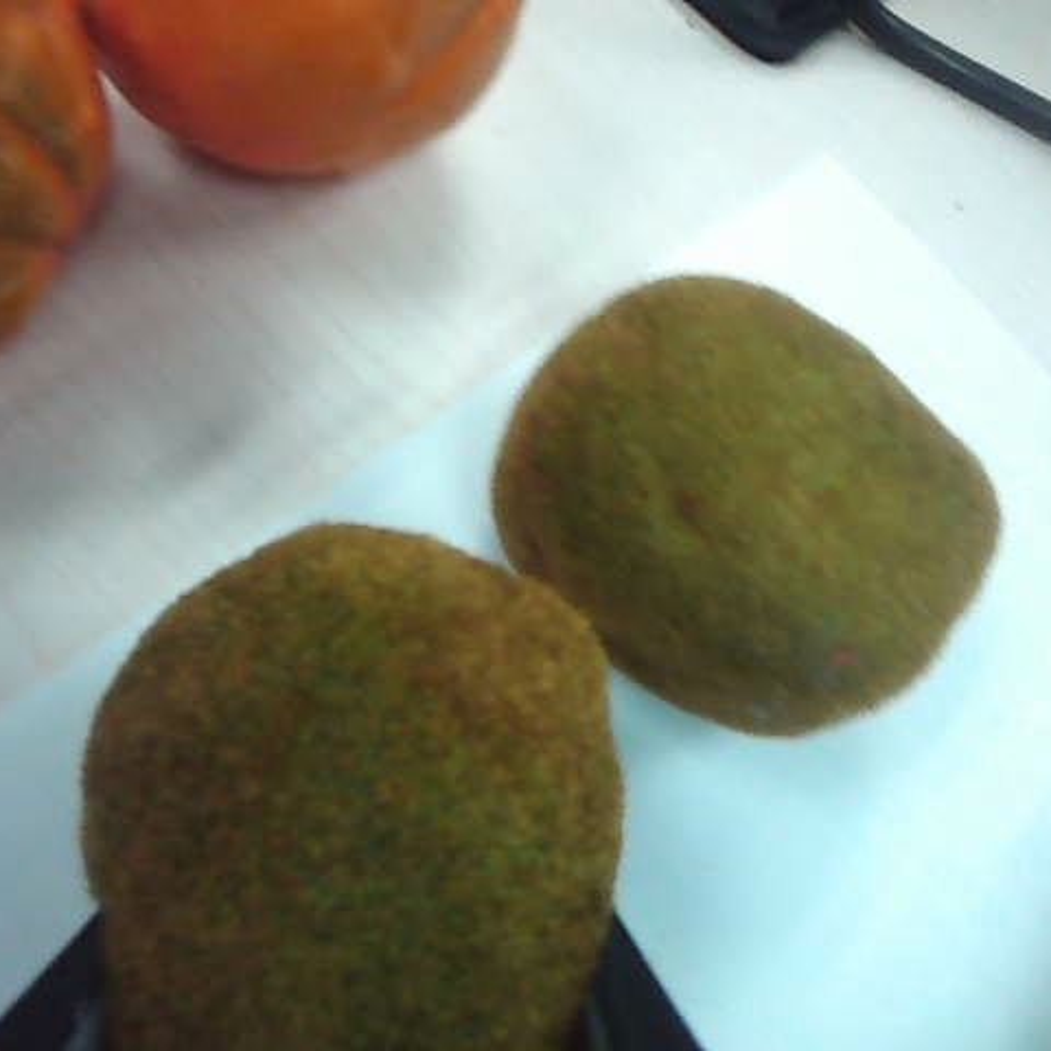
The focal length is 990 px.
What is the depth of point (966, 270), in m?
0.211
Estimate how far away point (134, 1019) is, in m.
0.077
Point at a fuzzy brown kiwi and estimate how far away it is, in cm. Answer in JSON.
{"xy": [355, 800], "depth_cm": 8.0}
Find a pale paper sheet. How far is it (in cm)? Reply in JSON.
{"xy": [964, 879], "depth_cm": 16.2}
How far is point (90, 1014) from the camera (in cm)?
7.9
